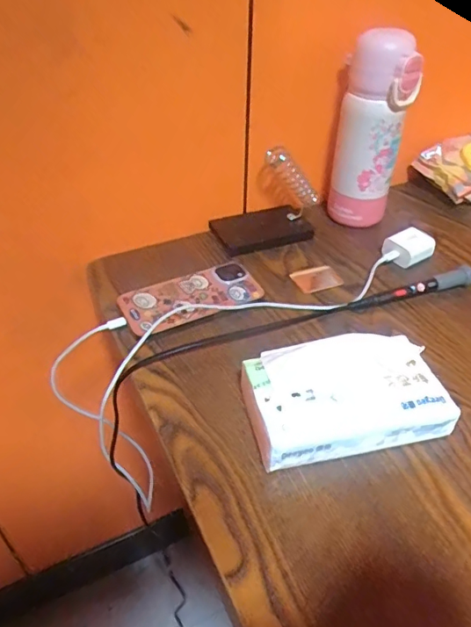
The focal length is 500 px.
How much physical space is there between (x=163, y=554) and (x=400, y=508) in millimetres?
836

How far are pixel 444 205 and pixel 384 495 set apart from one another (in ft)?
1.46

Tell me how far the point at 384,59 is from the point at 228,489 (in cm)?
43.2

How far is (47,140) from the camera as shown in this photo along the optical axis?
0.34 meters

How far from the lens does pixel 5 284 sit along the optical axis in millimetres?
497

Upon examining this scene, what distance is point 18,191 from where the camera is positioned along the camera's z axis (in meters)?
0.35

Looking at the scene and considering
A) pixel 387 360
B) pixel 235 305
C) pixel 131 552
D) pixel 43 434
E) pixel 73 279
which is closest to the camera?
pixel 387 360

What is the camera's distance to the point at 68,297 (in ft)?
2.02

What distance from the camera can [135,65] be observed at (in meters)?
0.46

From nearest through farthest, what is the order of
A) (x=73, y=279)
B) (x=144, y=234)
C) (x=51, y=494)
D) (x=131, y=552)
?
(x=73, y=279) → (x=144, y=234) → (x=51, y=494) → (x=131, y=552)

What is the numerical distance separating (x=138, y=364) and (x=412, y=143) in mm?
511

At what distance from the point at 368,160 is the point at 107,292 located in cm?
32.1

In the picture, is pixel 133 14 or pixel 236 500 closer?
pixel 236 500

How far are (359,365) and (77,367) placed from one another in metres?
0.43

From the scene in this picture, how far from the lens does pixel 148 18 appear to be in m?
0.43

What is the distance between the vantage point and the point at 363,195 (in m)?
0.59

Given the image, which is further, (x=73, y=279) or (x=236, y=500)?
(x=73, y=279)

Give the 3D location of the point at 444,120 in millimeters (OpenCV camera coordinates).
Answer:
(294, -272, 701)

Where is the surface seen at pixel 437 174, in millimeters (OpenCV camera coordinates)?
(264, -182, 652)

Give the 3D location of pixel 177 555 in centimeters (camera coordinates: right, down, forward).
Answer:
(-12.4, 51.4, 105.7)

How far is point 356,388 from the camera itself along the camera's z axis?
0.38 metres

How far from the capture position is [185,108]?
23.45 inches

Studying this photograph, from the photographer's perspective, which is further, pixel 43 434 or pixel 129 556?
pixel 129 556
